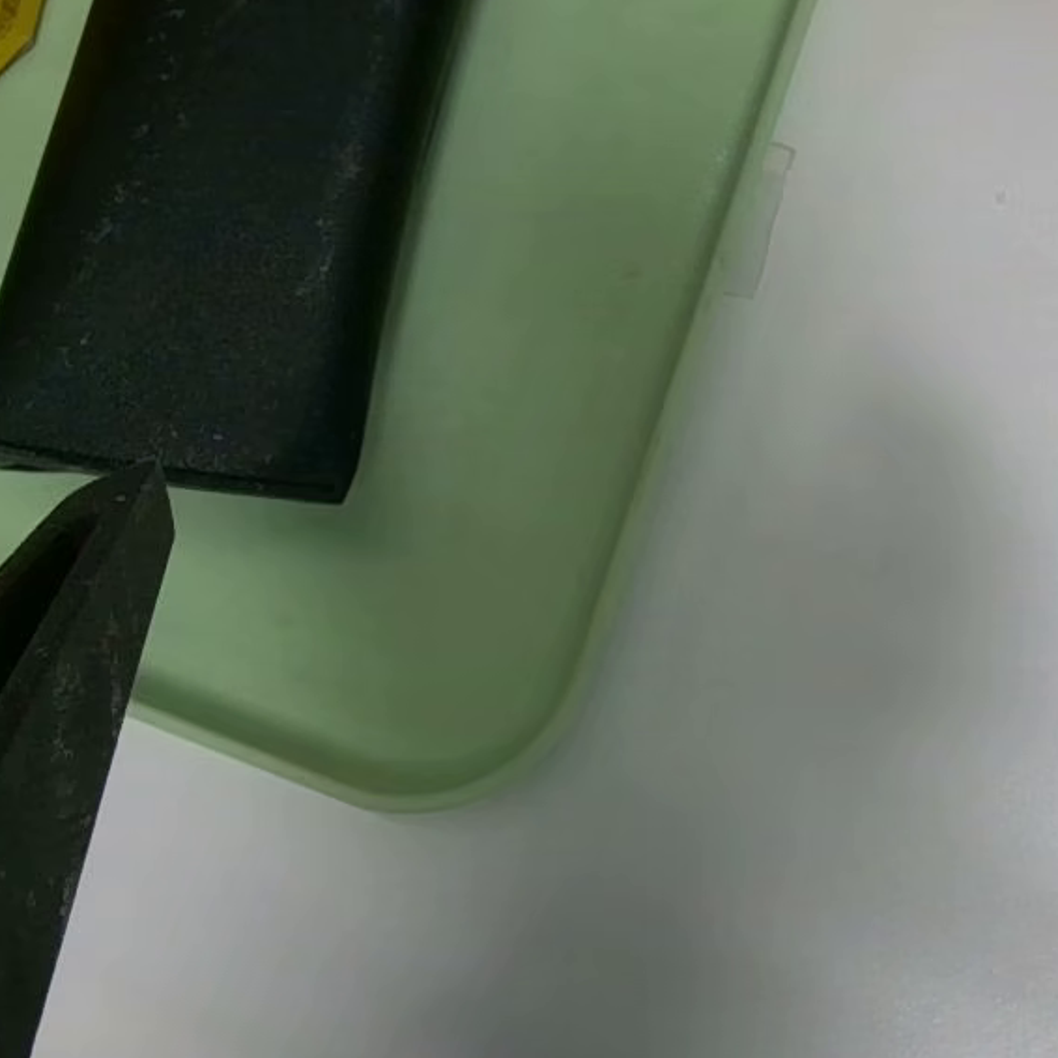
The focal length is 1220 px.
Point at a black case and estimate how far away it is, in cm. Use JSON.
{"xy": [202, 270], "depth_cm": 20.8}
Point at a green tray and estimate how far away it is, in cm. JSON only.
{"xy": [376, 625], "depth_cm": 22.9}
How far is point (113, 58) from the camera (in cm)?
21.7
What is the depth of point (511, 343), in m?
0.232
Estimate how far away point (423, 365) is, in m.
0.235
